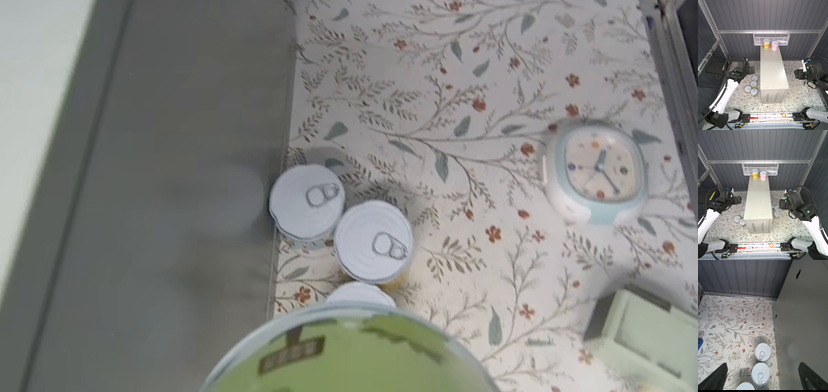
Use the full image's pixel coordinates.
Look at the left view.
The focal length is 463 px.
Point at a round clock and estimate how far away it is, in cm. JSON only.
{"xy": [598, 169], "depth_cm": 47.9}
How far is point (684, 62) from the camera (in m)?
0.603
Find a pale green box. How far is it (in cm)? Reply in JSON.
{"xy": [649, 343], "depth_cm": 38.7}
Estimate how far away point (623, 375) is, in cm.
42.8
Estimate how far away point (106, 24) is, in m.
0.185
